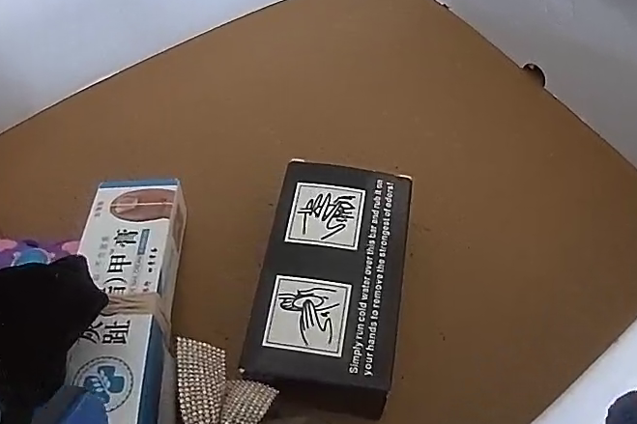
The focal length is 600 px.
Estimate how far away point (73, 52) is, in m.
0.30
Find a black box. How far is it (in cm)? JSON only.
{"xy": [328, 293], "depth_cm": 21.4}
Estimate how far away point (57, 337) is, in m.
0.17
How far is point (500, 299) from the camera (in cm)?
25.9
